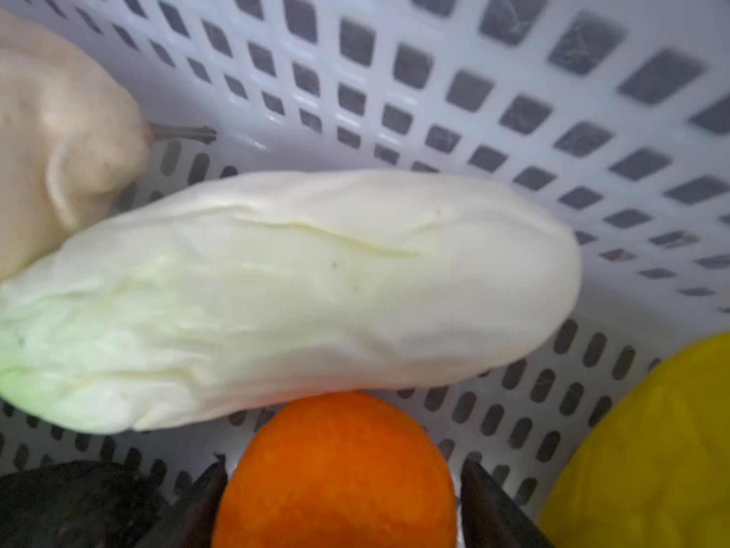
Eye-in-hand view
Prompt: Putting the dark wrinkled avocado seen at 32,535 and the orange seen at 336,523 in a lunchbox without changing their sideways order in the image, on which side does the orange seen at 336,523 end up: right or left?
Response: right

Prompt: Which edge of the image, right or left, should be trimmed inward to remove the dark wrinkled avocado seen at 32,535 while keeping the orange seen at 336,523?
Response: left

